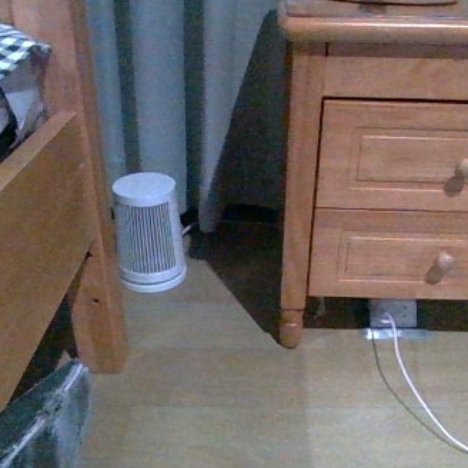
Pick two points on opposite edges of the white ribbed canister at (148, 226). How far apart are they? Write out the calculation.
Physical size: about 22.5 cm
Edge pixels: (143, 172), (155, 291)
Size in pixels = sqrt((155 - 143)^2 + (291 - 172)^2) = 120 px
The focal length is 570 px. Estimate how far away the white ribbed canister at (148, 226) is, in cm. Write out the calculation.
Depth = focal length * physical size / size in pixels = 570 * 22.5 / 120 = 106.9 cm
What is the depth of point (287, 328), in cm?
91.3
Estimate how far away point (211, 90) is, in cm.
107.5
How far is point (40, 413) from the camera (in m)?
0.085
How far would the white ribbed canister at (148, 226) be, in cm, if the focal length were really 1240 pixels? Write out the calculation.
Depth = focal length * physical size / size in pixels = 1240 * 22.5 / 120 = 232.5 cm
